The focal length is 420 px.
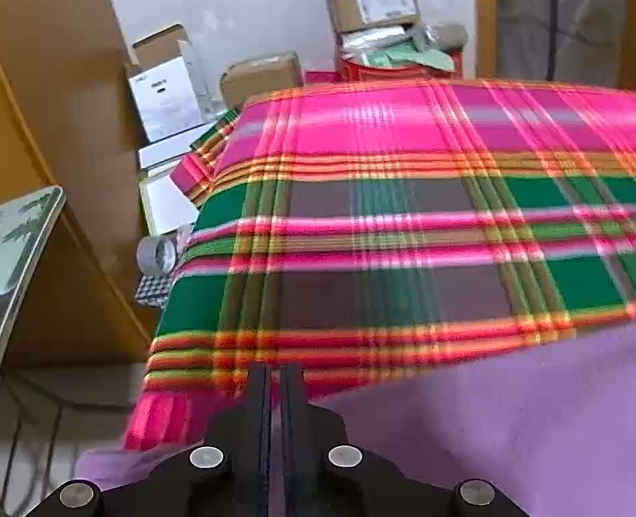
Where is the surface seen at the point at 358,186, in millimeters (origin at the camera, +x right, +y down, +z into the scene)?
(25, -44, 256)

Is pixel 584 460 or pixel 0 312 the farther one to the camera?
pixel 0 312

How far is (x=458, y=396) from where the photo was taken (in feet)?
0.45

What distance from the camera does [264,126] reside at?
1.083 feet

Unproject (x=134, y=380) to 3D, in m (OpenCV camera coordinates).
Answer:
(-0.460, 0.311, 0.960)

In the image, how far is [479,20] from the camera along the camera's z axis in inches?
38.20

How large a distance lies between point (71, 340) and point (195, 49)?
0.81 meters

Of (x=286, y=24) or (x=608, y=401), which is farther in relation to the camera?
(x=286, y=24)

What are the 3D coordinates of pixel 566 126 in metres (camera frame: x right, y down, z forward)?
(0.212, -0.111, 0.298)

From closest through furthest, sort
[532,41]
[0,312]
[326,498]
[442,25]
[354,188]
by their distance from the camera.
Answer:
[326,498] → [354,188] → [0,312] → [442,25] → [532,41]

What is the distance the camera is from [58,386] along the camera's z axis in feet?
3.09

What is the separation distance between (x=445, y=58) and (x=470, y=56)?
336 millimetres

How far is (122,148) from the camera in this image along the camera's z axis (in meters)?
0.90

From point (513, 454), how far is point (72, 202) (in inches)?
30.11

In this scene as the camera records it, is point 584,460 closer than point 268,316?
Yes

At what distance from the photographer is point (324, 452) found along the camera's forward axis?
8.2 centimetres

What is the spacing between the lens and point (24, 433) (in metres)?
0.84

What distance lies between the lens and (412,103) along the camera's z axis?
33.7 centimetres

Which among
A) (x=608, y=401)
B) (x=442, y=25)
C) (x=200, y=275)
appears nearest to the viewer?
(x=608, y=401)

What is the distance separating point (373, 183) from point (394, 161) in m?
0.03

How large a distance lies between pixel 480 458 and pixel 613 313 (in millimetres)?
110

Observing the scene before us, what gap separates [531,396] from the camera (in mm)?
135

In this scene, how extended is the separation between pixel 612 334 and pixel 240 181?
0.23m
